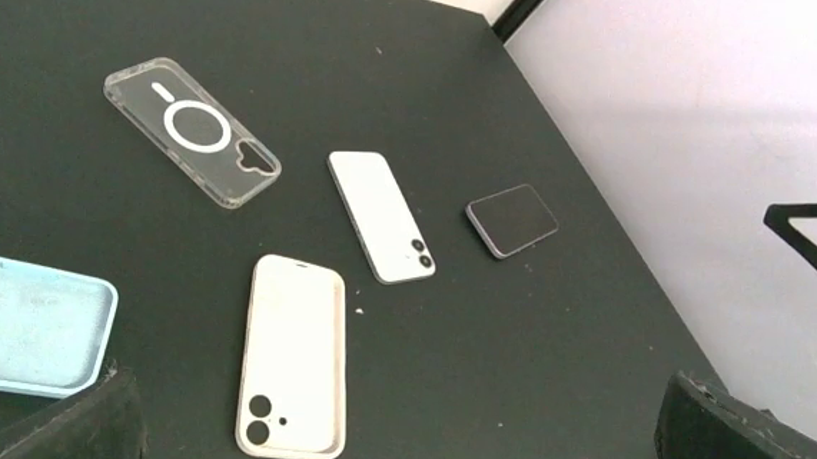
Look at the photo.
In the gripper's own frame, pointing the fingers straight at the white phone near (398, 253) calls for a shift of 0.6 centimetres to the left and 18.8 centimetres down.
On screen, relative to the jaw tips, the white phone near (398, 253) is higher.
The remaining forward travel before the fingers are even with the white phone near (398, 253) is 38.8 centimetres.
